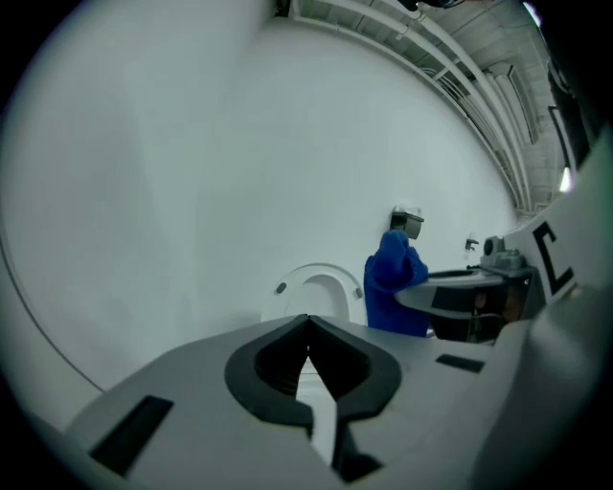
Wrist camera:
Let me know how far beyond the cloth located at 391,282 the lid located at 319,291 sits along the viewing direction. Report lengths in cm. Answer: 35.1
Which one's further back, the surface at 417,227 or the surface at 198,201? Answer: surface at 417,227
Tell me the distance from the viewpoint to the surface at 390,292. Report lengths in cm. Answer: 11.5
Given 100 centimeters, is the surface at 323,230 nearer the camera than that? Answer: yes
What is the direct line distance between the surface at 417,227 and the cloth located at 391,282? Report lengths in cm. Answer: 82.2
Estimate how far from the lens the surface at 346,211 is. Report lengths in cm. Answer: 72.2
